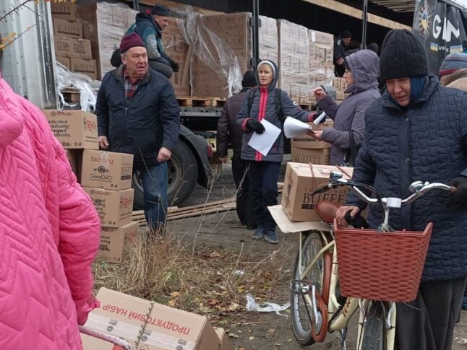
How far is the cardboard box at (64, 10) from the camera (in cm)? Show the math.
Endpoints: (51, 11), (77, 11)
Real size ~ 36.0 cm
Size in the image = 77 - 51 = 26 px
Focal length ~ 510 px
Depth = focal length * real size / size in the image = 510 * 36.0 / 26 = 706.2 cm
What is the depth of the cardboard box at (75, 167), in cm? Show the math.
Endpoints: (79, 149), (79, 183)
Real size ~ 31.1 cm
Size in the image = 183 - 149 = 34 px
Depth = focal length * real size / size in the image = 510 * 31.1 / 34 = 466.5 cm
